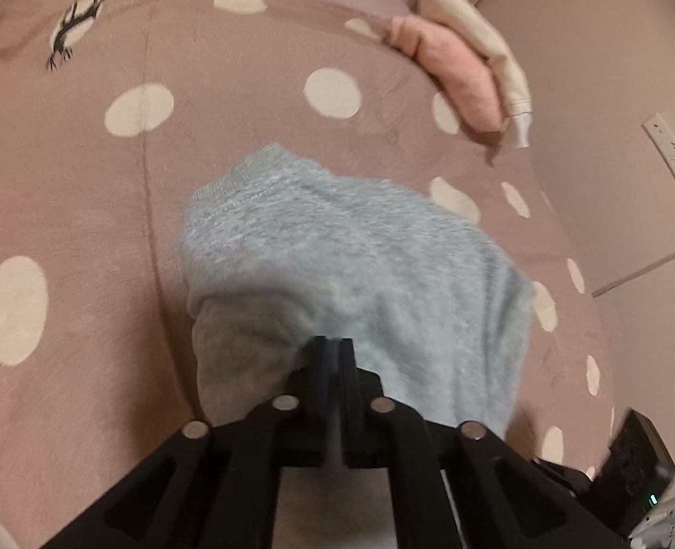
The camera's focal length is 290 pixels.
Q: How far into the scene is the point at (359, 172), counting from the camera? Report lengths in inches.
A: Around 9.7 inches
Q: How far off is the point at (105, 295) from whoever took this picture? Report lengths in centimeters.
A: Around 12.4 centimeters
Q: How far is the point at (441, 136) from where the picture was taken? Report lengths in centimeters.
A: Around 34.0 centimeters
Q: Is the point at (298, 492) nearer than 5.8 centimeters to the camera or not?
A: No
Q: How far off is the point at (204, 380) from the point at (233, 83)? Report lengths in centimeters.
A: Around 25.6 centimeters
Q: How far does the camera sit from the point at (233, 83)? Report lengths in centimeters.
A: Around 21.9 centimeters
